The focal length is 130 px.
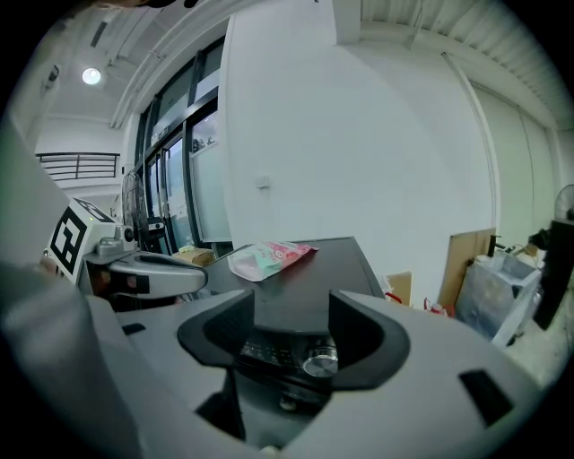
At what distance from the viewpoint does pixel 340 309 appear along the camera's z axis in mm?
77

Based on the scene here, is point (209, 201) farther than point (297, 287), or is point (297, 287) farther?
point (209, 201)

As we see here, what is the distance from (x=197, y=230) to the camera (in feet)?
5.45

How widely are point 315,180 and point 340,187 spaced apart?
16.6cm

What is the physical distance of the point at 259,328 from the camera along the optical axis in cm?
18.3

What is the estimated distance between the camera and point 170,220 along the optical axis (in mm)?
1889

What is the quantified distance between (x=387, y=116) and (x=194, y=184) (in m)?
2.19

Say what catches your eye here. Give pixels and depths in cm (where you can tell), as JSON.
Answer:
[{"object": "pouch", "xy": [268, 259], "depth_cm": 34.0}, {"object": "control strip", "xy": [268, 352]}, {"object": "silver dial", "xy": [320, 362]}]

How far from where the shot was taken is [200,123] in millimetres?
1443

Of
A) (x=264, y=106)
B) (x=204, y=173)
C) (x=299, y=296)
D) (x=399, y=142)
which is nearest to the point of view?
(x=299, y=296)

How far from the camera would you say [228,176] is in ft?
3.33

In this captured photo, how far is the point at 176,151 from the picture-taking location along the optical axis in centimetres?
163.2

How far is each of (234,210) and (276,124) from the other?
736 mm

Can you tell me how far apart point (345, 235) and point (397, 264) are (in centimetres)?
43.5

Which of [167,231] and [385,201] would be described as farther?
[167,231]

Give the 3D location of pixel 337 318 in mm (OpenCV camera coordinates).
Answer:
(33, 64, 81)

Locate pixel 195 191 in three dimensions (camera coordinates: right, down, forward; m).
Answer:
(-1.293, -0.490, 1.595)

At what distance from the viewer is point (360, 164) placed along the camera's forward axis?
2.401 feet
